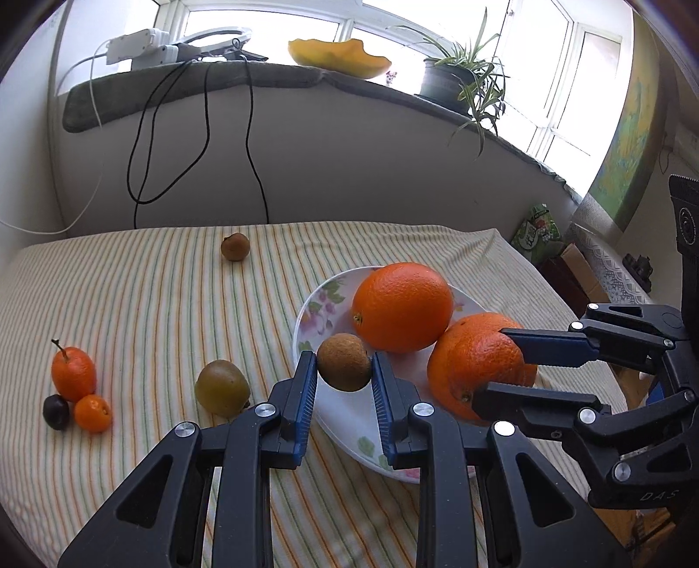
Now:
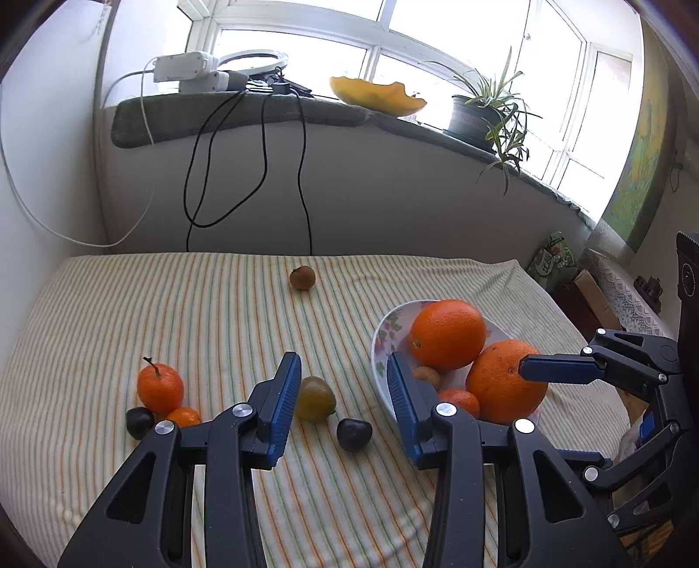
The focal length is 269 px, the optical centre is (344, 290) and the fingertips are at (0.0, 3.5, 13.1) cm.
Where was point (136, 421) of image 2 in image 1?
[50, 409]
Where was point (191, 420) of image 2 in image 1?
[94, 409]
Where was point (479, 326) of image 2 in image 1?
[441, 295]
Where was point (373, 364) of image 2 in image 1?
[295, 343]
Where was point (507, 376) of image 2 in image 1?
[482, 355]
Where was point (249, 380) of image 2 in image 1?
[161, 363]
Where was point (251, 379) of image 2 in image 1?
[164, 362]
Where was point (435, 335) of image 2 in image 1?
[379, 305]
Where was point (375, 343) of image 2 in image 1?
[302, 317]
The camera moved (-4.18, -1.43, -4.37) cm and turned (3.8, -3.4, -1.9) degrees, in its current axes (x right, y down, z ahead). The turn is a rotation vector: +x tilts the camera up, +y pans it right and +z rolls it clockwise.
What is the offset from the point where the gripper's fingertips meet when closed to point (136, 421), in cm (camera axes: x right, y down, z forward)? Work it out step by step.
In image 1: (50, 409)
Lens distortion: too large to triangulate
Depth: about 12.3 cm
Right of the camera: about -13.8 cm
Down from the camera: about 8.7 cm
From the fingertips = (right, down, depth) - fingertips = (-13.8, 8.7, 12.3) - (0.0, 3.5, 13.1) = (-13.8, 5.2, -0.8) cm
Between the fingers? no
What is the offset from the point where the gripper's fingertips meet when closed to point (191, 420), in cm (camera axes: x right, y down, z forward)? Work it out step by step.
In image 1: (94, 409)
Lens distortion: too large to triangulate
Depth: about 14.0 cm
Right of the camera: about -10.0 cm
Down from the camera: about 8.4 cm
From the fingertips = (right, down, depth) - fingertips = (-10.0, 8.4, 14.0) - (0.0, 3.5, 13.1) = (-10.0, 4.9, 0.9) cm
Between the fingers? no
